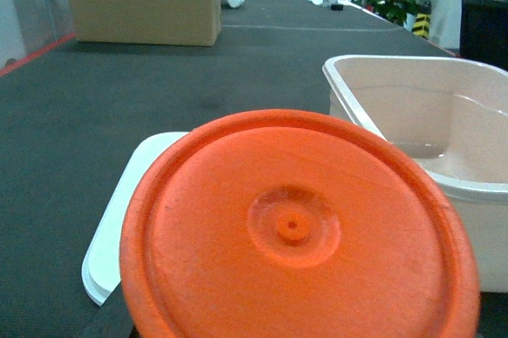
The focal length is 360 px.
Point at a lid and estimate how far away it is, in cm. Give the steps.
Location: (290, 244)
Edges: (121, 241), (467, 239)
Apparent size = √((467 − 121)² + (241 − 239)²) = 346 px
True size ≈ 5.9 cm
Distance = focal length × true size ÷ apparent size = 360 × 5.9 ÷ 346 = 6.1 cm
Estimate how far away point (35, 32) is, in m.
1.101
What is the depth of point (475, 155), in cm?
47.8
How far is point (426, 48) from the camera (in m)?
1.180
